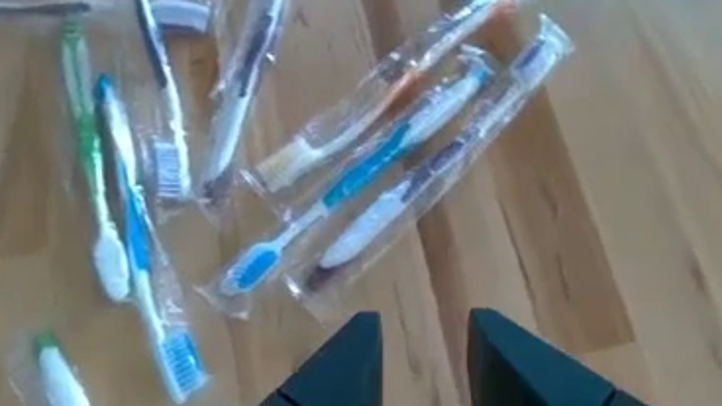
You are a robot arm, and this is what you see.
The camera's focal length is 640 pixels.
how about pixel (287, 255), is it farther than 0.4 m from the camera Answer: No
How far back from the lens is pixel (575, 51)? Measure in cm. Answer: About 36.3 cm
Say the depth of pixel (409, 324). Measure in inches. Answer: About 11.6 in
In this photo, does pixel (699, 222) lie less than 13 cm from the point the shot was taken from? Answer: No
